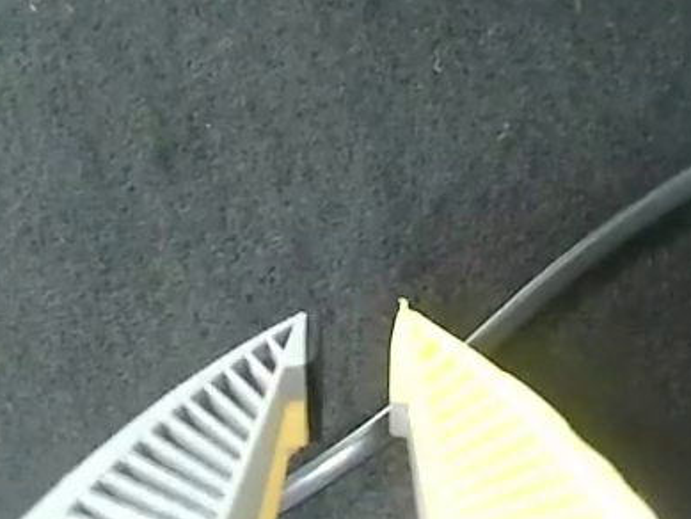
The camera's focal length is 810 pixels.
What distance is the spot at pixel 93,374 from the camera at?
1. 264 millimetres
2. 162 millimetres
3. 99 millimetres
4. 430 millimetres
2. 162 millimetres
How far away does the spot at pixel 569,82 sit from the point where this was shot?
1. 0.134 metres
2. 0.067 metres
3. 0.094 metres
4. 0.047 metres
1. 0.134 metres
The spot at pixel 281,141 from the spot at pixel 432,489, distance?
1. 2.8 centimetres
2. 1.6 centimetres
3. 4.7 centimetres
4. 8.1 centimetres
4. 8.1 centimetres
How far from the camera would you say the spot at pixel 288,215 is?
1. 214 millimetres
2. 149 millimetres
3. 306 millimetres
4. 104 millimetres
2. 149 millimetres
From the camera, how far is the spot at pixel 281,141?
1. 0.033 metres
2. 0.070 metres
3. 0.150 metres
3. 0.150 metres
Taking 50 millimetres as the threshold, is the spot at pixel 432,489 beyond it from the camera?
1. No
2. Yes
2. Yes
